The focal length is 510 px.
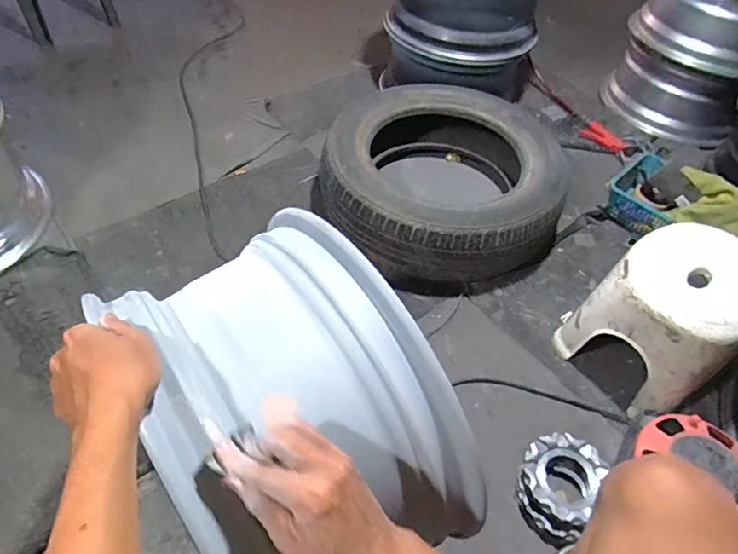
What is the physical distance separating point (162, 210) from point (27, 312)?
338 mm

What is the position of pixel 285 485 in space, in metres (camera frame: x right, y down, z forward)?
(-0.058, 0.146, 0.353)

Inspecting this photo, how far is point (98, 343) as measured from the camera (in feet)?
1.234

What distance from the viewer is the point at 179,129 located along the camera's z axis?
4.461ft

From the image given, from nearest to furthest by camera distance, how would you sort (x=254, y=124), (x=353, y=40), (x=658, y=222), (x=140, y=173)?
(x=658, y=222) → (x=140, y=173) → (x=254, y=124) → (x=353, y=40)

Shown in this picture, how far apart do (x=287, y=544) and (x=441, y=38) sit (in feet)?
4.077

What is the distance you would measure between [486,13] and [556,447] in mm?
990

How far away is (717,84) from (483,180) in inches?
21.74

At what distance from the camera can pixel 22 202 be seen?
1070 millimetres

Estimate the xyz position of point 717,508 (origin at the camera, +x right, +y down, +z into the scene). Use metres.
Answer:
(0.269, 0.179, 0.383)

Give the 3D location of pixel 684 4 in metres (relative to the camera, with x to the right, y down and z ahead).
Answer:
(0.764, -0.658, 1.219)

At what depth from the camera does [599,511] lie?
43.8 cm

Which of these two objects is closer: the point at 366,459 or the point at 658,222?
the point at 366,459

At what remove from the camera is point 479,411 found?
852mm

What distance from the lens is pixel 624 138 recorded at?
1332 mm

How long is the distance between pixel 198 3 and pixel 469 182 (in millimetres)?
1235

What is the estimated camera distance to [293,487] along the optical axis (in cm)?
35.2

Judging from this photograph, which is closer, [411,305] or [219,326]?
[219,326]

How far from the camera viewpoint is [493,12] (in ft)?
3.941

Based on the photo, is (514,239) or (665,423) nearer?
(665,423)

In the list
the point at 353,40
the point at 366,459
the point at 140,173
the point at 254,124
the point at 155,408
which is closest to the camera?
the point at 155,408

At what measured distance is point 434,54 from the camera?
4.350 ft

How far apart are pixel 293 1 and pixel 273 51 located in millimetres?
326
